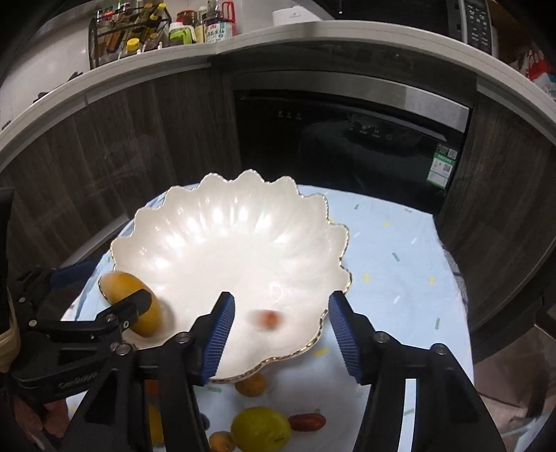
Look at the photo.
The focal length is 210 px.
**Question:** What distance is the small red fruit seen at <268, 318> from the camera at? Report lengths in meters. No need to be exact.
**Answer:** around 0.21 metres

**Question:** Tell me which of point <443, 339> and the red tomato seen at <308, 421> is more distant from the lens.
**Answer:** point <443, 339>

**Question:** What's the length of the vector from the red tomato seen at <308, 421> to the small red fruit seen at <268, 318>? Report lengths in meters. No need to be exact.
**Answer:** around 0.11 metres

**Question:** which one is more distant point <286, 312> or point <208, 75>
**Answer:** point <208, 75>

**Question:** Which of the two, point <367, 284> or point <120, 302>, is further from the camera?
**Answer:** point <367, 284>

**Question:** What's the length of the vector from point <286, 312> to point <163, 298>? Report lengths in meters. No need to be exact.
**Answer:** around 0.15 metres

